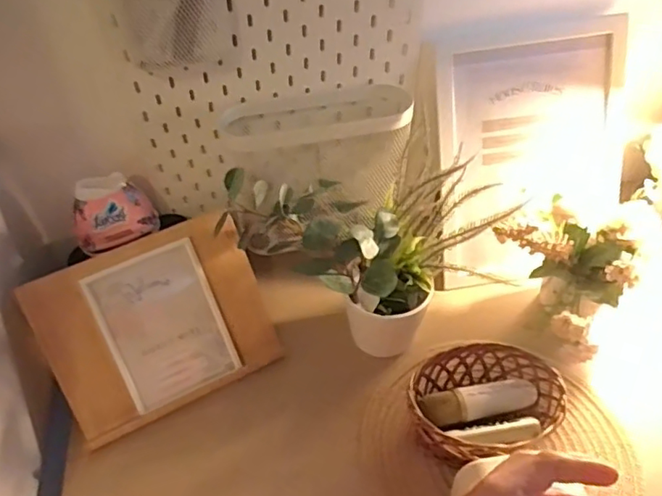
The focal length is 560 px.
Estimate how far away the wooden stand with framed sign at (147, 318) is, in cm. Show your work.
Edges: (26, 349), (244, 251)
True size ≈ 29.1 cm
Size in pixels = √((244 − 26)² + (349 − 251)²) = 239 px
Distance = focal length × true size / size in pixels = 560 × 29.1 / 239 = 68.2 cm
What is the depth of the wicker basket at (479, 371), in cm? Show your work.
Edges: (408, 403), (566, 403)
True size ≈ 17.2 cm
Size in pixels = 566 − 408 = 158 px
Distance = focal length × true size / size in pixels = 560 × 17.2 / 158 = 61.0 cm
